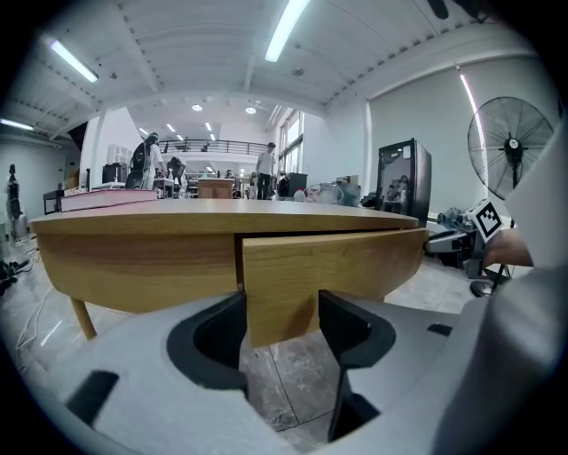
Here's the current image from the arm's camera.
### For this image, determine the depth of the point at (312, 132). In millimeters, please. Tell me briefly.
Looking through the camera, the point at (312, 132) is about 3388 mm away.

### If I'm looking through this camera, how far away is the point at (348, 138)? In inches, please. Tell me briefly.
From the lens, the point at (348, 138) is about 88.0 in away.

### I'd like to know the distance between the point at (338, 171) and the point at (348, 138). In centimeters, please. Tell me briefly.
Straight-line distance, the point at (338, 171) to the point at (348, 138): 70.8 cm.

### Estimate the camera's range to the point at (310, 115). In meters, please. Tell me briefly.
Seen from the camera, the point at (310, 115) lies at a depth of 3.368 m.

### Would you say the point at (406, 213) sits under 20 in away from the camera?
no

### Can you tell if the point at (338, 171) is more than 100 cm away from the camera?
yes

